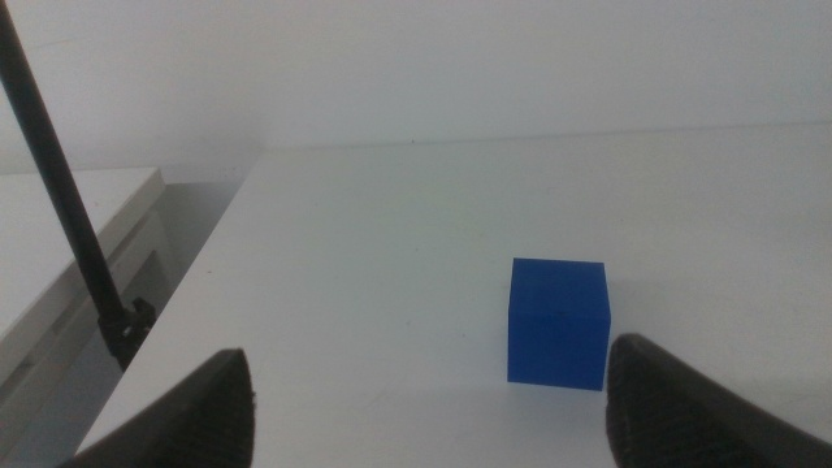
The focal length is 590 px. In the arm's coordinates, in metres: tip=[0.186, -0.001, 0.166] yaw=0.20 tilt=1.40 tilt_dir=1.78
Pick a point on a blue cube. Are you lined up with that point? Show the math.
Blue cube: at (559, 323)
Where the gripper would land if lowered vertically: below the image
Gap right in the image ≈ 0.065 m
Gap up in the image ≈ 0.150 m
Image right, in the arm's axes = (cos(yaw), sin(yaw)) = (cos(0.20), sin(0.20)) = (0.980, 0.199)
Image up, in the arm's axes = (-sin(yaw), cos(yaw)) = (-0.199, 0.980)
Move = gap right · image right + gap up · image up = 0.065 · (0.980, 0.199) + 0.150 · (-0.199, 0.980) = (0.034, 0.160) m
New position = tip + move = (0.186, -0.001) + (0.034, 0.160) = (0.220, 0.159) m
Length of the move = √(0.034² + 0.160²) = 0.164 m
Lined up (within 0.02 m)? 0.164 ≥ 0.02, so no
